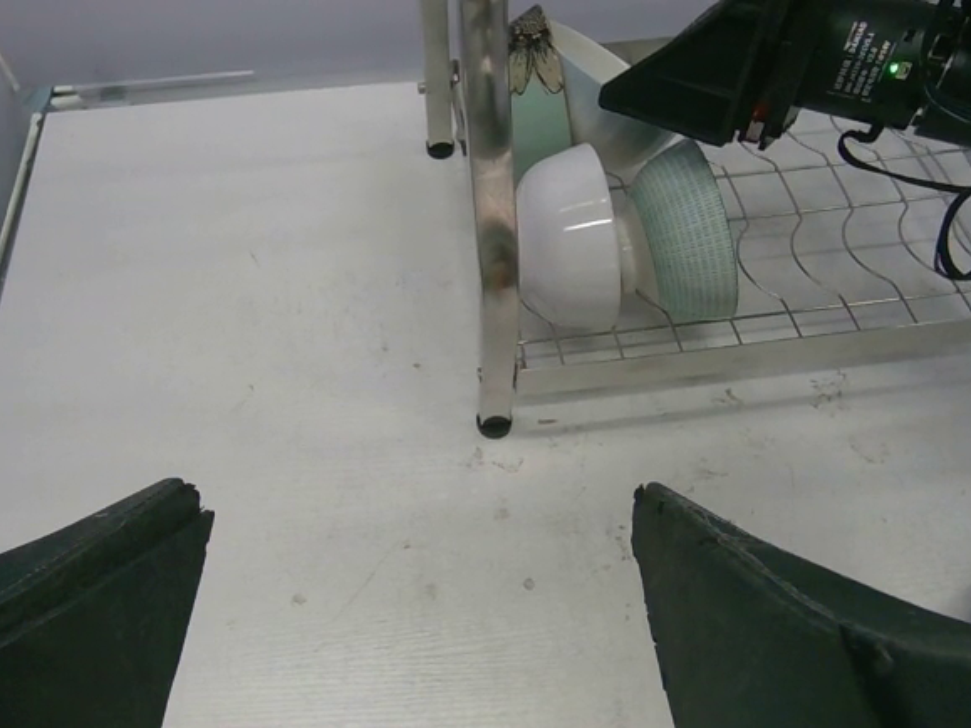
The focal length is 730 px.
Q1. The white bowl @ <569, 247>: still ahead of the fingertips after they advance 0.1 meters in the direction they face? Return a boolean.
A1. true

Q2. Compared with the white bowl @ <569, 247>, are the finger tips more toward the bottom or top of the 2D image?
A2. bottom

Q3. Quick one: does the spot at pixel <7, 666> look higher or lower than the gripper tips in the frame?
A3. lower

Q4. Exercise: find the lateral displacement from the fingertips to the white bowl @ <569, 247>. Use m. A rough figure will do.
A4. 0.07 to the right

